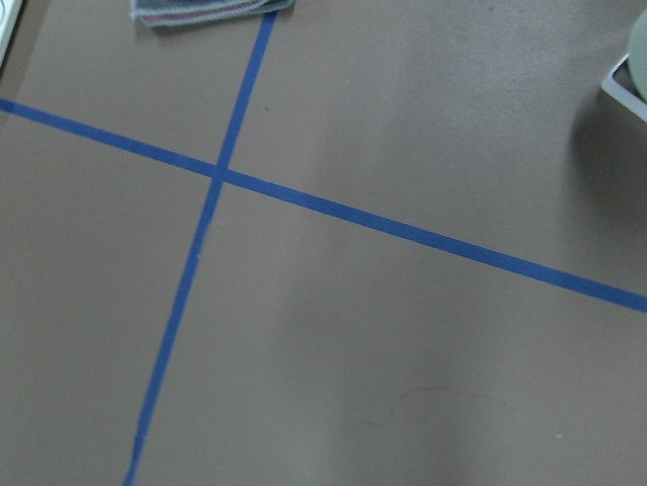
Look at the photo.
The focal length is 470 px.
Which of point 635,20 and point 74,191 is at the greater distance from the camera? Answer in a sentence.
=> For point 635,20 versus point 74,191, the deeper object is point 74,191.
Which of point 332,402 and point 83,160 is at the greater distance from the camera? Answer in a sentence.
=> For point 332,402 versus point 83,160, the deeper object is point 83,160.
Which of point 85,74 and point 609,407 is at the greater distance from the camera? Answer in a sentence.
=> For point 85,74 versus point 609,407, the deeper object is point 85,74.
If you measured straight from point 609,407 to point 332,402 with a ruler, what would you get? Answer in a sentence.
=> Measured in 3D, the distance from point 609,407 to point 332,402 is 178 mm.
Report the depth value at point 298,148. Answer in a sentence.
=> Measured from the camera, point 298,148 is 343 mm away.
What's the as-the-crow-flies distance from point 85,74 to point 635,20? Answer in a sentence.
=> The straight-line distance between point 85,74 and point 635,20 is 408 mm.
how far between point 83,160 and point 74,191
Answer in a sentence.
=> The Euclidean distance from point 83,160 to point 74,191 measures 27 mm.
